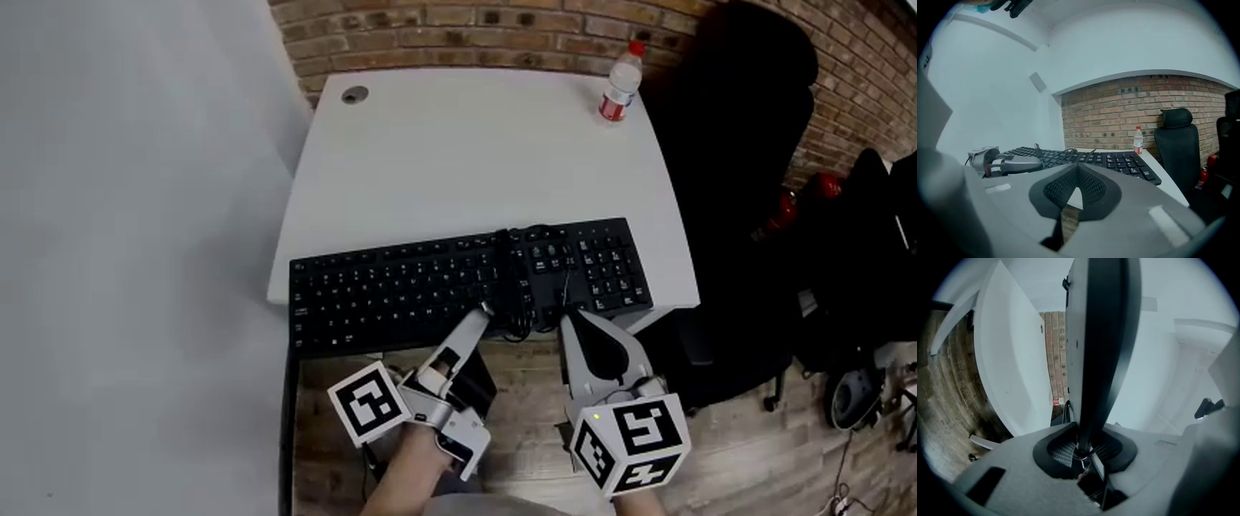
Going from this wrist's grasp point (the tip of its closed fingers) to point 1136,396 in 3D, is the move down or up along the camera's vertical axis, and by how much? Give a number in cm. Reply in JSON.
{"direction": "down", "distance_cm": 9.1}

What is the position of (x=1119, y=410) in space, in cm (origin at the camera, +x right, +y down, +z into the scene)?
(54.9, 32.1, 95.7)

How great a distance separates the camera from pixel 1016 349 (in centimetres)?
19.8

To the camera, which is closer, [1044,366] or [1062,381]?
[1044,366]

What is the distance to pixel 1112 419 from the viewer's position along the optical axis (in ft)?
3.344

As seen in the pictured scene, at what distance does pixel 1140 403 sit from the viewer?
1039mm

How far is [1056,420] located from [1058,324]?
88.7 centimetres

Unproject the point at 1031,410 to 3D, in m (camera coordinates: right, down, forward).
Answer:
(-0.209, 0.107, 0.294)

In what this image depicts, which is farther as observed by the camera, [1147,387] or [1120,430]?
[1147,387]

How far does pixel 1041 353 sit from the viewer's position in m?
0.507

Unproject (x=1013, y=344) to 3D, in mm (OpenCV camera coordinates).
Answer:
(-208, -133, 180)

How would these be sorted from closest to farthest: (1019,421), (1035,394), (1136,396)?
1. (1019,421)
2. (1035,394)
3. (1136,396)

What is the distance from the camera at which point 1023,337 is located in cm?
23.8

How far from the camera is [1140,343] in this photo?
1.939 ft

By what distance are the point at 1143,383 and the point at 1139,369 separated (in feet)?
0.866

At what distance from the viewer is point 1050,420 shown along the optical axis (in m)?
0.578

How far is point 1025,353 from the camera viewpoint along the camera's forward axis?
271 mm

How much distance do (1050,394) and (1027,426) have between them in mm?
487

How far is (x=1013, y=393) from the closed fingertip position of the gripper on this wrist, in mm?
221

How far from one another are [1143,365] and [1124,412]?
706 mm

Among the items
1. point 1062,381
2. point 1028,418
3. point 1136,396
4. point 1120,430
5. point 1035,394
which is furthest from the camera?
point 1136,396

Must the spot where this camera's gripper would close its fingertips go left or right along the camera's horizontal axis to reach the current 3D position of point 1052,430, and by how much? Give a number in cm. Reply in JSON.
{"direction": "left", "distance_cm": 3.8}

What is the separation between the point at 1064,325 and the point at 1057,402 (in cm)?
68.5

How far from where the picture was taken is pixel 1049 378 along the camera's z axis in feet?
2.448

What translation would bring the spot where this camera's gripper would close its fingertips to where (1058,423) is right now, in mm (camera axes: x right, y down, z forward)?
(-207, 304, 571)

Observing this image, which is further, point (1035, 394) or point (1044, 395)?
point (1044, 395)

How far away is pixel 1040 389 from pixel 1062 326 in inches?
22.49
